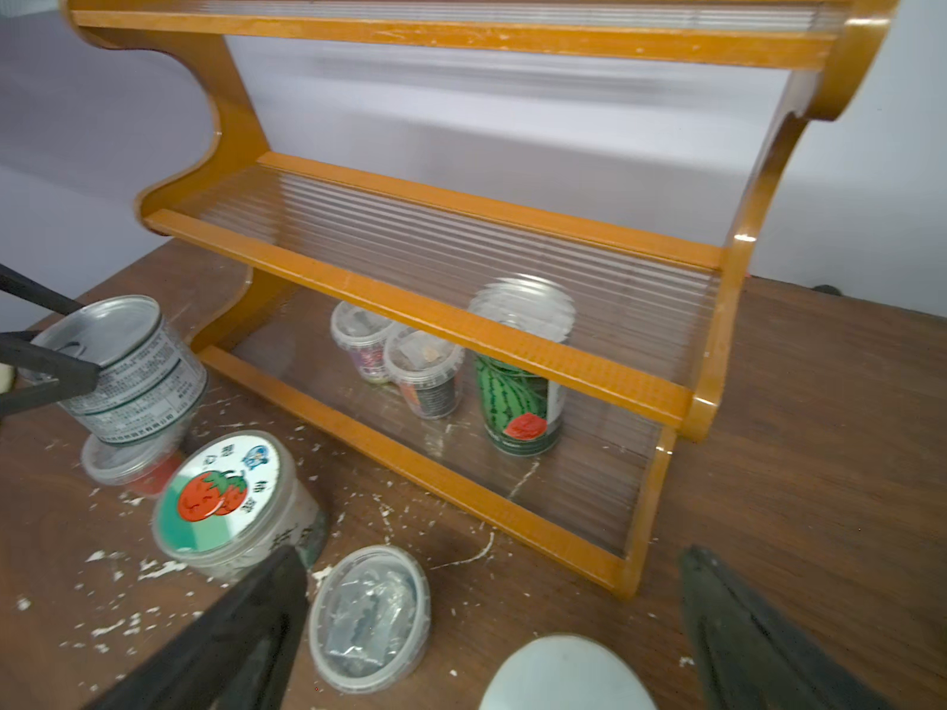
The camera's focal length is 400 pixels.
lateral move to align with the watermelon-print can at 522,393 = right 0.023m
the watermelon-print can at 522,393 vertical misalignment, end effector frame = down 0.066m
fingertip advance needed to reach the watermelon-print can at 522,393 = 0.175m
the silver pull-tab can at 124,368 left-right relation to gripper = left
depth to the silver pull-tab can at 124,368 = 0.233m
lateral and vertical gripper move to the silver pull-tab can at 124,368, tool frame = left 0.215m, down 0.028m
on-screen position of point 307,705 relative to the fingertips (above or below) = below
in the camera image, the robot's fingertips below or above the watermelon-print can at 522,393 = below
